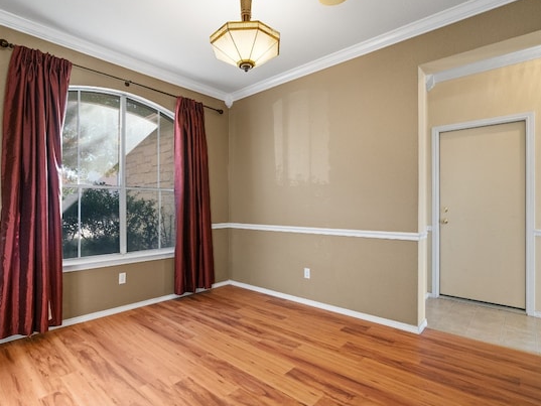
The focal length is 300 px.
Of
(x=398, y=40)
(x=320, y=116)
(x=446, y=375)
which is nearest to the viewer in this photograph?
(x=446, y=375)

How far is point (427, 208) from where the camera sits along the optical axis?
4088 millimetres

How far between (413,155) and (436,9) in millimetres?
1205

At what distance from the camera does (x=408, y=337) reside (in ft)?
9.07

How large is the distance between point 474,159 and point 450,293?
1670 millimetres

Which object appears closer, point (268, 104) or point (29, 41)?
point (29, 41)

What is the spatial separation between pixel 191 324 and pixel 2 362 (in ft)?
4.79

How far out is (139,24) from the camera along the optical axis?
2622 mm

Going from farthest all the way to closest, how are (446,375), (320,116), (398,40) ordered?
1. (320,116)
2. (398,40)
3. (446,375)

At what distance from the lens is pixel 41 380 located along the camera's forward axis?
194cm

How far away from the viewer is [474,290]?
379cm

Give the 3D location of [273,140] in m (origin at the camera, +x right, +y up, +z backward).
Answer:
(0.03, 0.82, -3.95)

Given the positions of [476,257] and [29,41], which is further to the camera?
[476,257]

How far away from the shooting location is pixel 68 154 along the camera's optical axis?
9.51ft

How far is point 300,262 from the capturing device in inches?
144

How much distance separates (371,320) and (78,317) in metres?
2.91

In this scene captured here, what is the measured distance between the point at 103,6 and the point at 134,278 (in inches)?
104

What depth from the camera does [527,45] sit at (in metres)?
2.54

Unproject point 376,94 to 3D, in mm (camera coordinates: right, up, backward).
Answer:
(1049, 1092, -3103)

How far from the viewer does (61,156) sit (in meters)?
2.77

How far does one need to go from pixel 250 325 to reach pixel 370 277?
1.29 meters

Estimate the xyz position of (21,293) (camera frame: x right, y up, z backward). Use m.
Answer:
(-2.09, -0.76, -2.40)
